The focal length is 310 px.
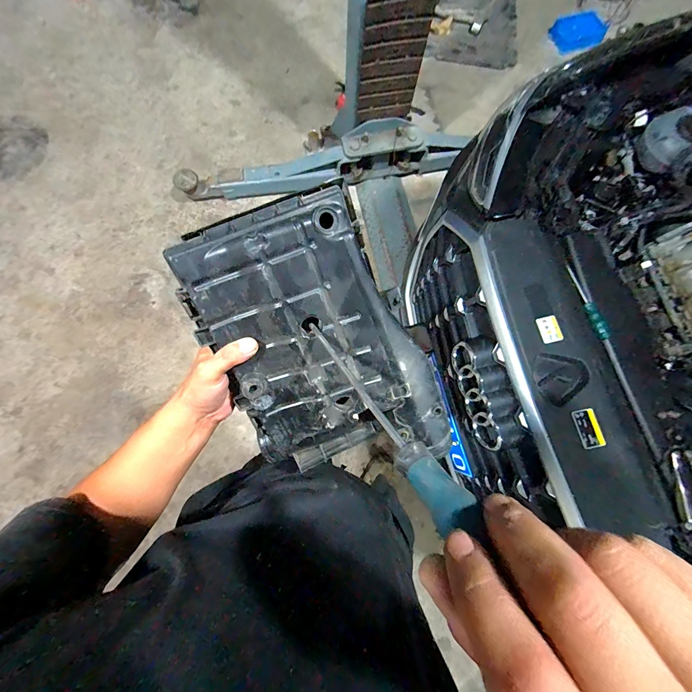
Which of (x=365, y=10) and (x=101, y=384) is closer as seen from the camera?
(x=365, y=10)

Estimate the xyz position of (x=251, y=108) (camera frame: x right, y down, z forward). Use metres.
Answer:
(-0.587, -1.475, 1.933)

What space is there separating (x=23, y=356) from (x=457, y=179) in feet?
6.755

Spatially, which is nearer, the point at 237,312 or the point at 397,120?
the point at 237,312

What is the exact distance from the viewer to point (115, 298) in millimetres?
1581

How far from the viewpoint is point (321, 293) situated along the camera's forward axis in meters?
0.314

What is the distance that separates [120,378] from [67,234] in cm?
90.5

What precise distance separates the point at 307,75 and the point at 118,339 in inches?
76.33

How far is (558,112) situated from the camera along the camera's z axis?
84.1cm

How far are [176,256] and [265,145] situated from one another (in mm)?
1974

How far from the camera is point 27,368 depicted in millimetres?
1492

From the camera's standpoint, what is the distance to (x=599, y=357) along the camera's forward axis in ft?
2.333

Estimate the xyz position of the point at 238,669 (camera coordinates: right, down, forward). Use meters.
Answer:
(-0.099, 0.299, 0.288)

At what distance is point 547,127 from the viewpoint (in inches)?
32.66

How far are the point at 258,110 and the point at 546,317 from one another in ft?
6.855

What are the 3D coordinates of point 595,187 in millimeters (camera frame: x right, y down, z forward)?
(741, -469, 925)

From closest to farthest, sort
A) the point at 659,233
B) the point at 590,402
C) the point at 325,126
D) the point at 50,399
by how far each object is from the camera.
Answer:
the point at 590,402 < the point at 659,233 < the point at 50,399 < the point at 325,126

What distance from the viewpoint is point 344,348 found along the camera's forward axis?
1.126 feet

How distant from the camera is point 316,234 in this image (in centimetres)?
28.9

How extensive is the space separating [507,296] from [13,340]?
7.032 ft

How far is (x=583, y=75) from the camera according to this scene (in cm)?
81.8

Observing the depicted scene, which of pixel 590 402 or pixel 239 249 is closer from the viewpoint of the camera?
pixel 239 249

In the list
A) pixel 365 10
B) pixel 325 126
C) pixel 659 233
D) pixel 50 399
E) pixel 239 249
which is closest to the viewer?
pixel 239 249
